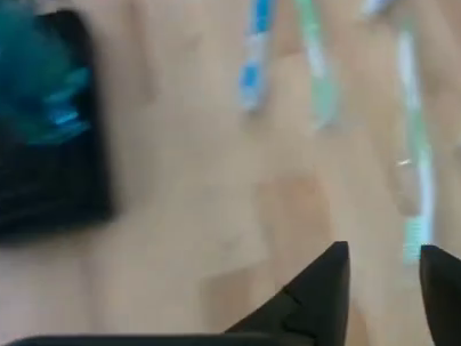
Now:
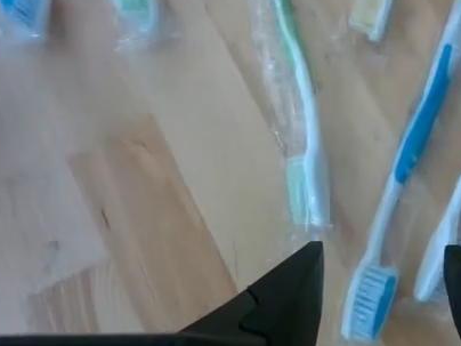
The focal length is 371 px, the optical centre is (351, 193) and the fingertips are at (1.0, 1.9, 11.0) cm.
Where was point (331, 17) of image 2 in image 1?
[446, 137]
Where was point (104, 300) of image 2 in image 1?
[256, 292]
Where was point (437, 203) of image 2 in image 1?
out of view
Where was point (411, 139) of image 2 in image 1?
out of view
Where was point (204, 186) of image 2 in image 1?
[344, 225]
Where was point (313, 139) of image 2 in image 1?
[426, 207]
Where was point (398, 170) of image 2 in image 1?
out of view
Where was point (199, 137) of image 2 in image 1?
[345, 191]
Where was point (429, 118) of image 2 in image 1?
out of view
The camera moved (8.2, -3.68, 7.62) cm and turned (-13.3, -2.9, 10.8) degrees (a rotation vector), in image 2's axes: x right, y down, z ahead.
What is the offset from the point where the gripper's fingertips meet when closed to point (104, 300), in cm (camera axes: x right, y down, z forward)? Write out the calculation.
Same point in image 1: (256, 292)
Lens distortion: small
With the camera's turn undone = (256, 292) rotated by (13.3, 2.9, -10.8) degrees = (290, 217)
Disparity in x = 290 - 104 = 186 px
Pixels from centre = 290 - 351 = -61 px
Depth = (focal length * move right - pixels from centre * move ahead) / disparity = (371 * 8.2 - (-61) * 7.62) / 186 = (3042.2 - (-464.82)) / 186 = 3507.02 / 186 = 18.9 cm
Right of the camera ≈ -12.8 cm
Down from the camera ≈ 5.5 cm
Offset = (right, down, depth) - fingertips = (-12.8, 5.5, 18.9) - (1.0, 1.9, 11.0) = (-13.8, 3.6, 7.9) cm
Between the fingers? no
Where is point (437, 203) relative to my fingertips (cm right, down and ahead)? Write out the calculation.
Same point in image 1: out of view, so can't triangulate
Depth ≈ 18.7 cm
Right of the camera = (x - centre x) * depth / focal length = (437 - 351) * 18.7 / 371 = 4.3 cm
Down from the camera = (y - centre y) * depth / focal length = (203 - 193) * 18.7 / 371 = 0.5 cm
Offset = (right, down, depth) - fingertips = (4.3, 0.5, 18.7) - (1.0, 1.9, 11.0) = (3.3, -1.4, 7.7) cm
Between the fingers? no
